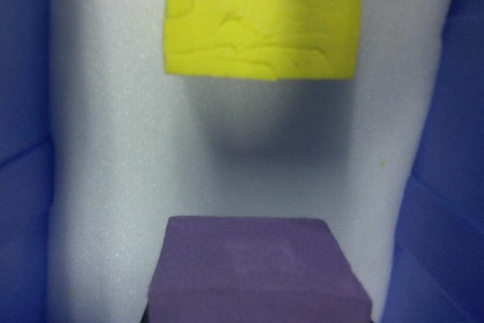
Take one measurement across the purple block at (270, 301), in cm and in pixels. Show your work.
Actual size ≈ 5.8 cm
Endpoints: (148, 301), (370, 301)
Size in the image = 370 − 148 = 222 px
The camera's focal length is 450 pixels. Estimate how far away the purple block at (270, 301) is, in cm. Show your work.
Depth = focal length × actual size / size in the image = 450 × 5.8 / 222 = 11.8 cm
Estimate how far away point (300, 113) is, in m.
0.193
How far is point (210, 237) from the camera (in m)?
0.145
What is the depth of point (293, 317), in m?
0.119
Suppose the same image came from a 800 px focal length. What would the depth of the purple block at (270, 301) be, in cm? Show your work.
Depth = focal length × actual size / size in the image = 800 × 5.8 / 222 = 20.9 cm
